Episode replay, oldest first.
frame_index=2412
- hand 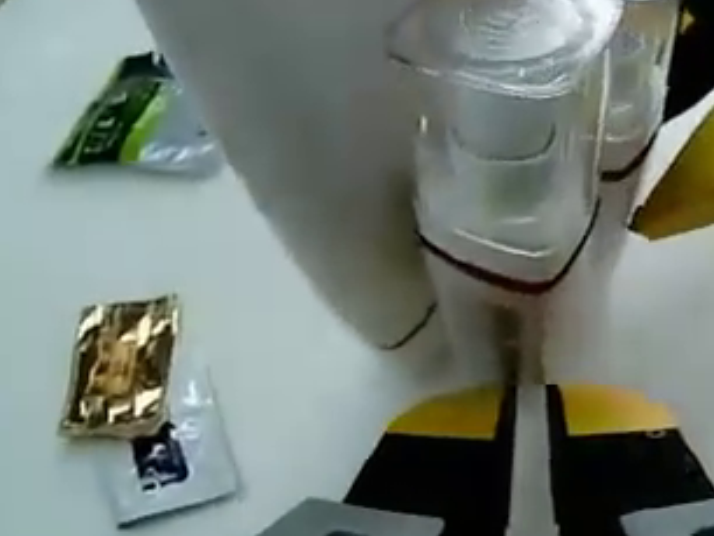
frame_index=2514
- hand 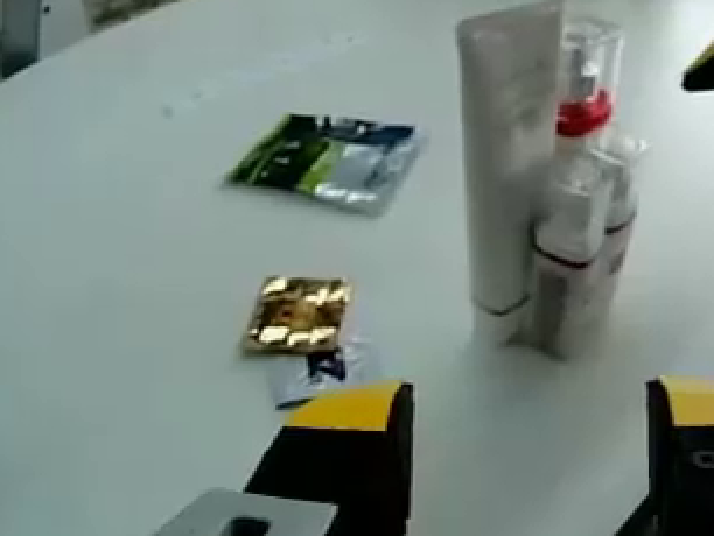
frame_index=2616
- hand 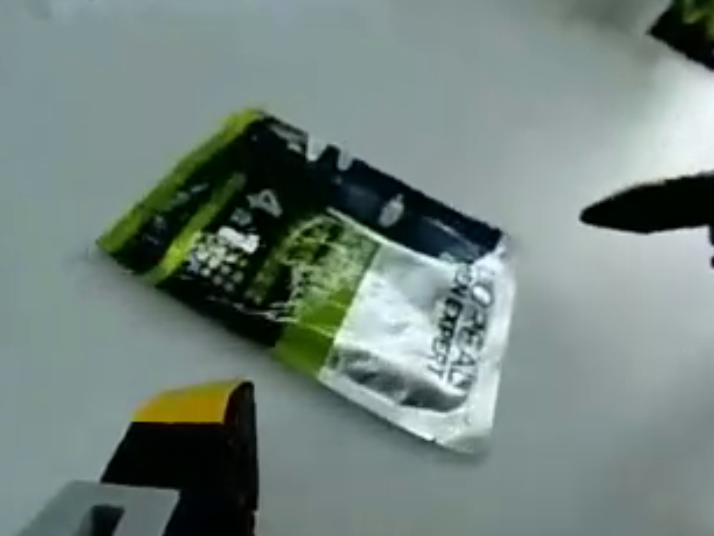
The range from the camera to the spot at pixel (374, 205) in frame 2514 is 37.3 cm.
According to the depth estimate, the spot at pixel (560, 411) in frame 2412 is 9.1 cm from the camera.
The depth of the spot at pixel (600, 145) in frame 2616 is 34.9 cm.
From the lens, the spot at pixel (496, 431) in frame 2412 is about 9.0 cm away.
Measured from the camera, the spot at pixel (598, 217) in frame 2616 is 21.1 cm away.
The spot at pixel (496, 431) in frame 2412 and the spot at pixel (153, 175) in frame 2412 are 22.1 cm apart.
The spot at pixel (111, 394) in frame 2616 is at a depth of 14.1 cm.
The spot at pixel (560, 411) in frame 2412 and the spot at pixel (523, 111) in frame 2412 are 6.3 cm apart.
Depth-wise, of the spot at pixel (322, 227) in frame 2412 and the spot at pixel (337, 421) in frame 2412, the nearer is the spot at pixel (322, 227) in frame 2412.
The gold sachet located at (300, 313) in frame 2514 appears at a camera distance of 31.1 cm.
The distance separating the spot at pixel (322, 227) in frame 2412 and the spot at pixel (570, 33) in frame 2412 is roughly 5.5 cm.
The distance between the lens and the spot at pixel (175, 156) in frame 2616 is 20.8 cm.
